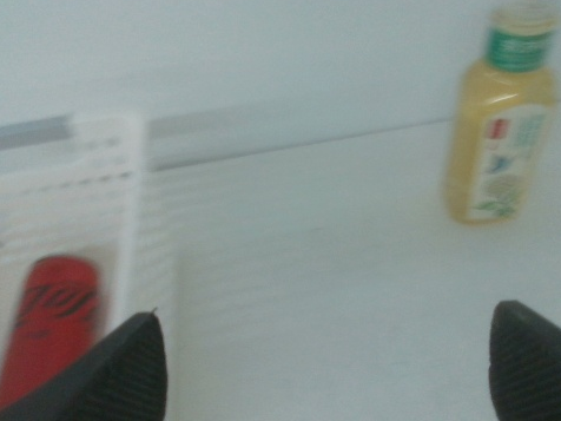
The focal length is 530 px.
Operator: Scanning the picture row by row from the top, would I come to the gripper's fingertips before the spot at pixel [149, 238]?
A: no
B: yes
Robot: A
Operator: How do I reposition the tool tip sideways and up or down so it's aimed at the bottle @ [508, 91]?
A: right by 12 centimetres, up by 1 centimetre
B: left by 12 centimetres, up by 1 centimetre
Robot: A
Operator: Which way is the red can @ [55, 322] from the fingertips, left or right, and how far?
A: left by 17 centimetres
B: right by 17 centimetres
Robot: A
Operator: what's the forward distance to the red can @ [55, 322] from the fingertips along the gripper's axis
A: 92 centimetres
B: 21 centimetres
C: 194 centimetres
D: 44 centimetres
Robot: B
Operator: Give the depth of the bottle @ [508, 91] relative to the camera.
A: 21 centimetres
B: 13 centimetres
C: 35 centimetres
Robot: C
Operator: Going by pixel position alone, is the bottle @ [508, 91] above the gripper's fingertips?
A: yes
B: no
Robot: A
